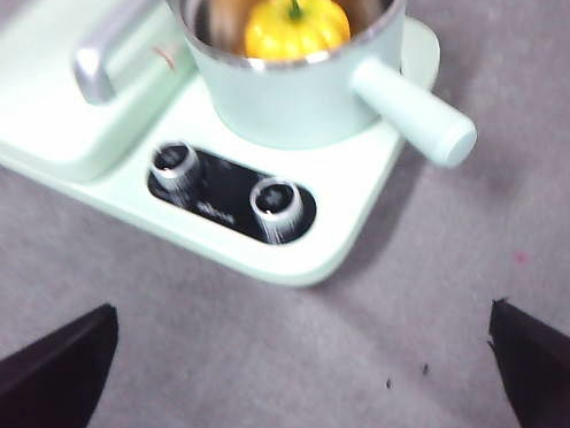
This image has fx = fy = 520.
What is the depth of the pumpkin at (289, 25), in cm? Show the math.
Physical span ~ 7.7 cm
Edge pixels: (243, 36), (345, 13)
Apparent span = sqrt((345 - 243)**2 + (36 - 13)**2) = 105 px
Distance = focal length * physical span / apparent span = 520 * 7.7 / 105 = 38.1 cm
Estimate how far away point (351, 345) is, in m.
0.35
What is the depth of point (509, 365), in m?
0.11
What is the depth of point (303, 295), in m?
0.38
